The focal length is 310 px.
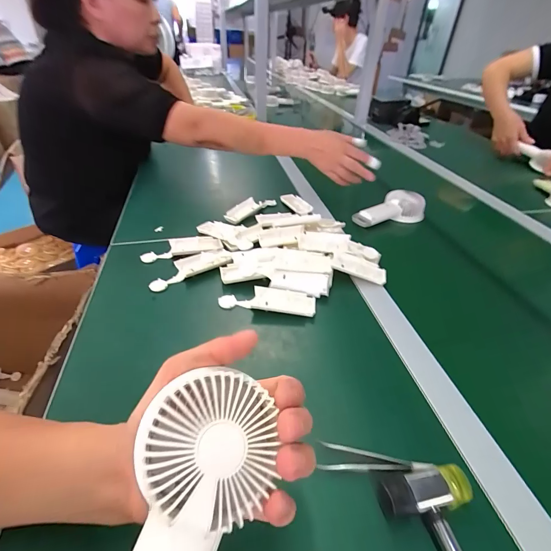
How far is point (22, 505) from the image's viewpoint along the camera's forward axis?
0.719 ft

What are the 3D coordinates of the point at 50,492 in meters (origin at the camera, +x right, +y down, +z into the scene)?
(-0.152, 0.147, 0.213)

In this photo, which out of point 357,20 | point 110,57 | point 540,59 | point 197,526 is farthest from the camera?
point 357,20

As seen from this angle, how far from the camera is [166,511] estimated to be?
0.509 feet

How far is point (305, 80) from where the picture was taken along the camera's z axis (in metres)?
2.330

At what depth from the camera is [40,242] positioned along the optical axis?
1571mm

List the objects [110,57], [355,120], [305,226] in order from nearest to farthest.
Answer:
[305,226]
[110,57]
[355,120]

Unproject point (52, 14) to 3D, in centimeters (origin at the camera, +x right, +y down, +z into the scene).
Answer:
(-52.3, -61.3, 73.9)

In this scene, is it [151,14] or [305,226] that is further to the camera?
[151,14]

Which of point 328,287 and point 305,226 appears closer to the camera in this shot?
point 328,287

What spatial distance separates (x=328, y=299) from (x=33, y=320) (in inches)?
33.16

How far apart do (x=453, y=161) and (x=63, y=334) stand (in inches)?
50.83

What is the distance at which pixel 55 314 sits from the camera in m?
0.856

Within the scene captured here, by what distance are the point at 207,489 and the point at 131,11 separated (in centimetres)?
91.0

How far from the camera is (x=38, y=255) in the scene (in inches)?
61.07

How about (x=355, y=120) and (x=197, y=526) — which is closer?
(x=197, y=526)

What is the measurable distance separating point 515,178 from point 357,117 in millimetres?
680

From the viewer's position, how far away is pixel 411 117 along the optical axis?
133.8cm

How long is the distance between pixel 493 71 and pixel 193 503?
1.496m

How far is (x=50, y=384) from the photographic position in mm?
453

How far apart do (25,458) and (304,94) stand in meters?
2.279

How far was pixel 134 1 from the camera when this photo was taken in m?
0.683

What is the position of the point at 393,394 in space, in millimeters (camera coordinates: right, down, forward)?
(157, 159, 419)
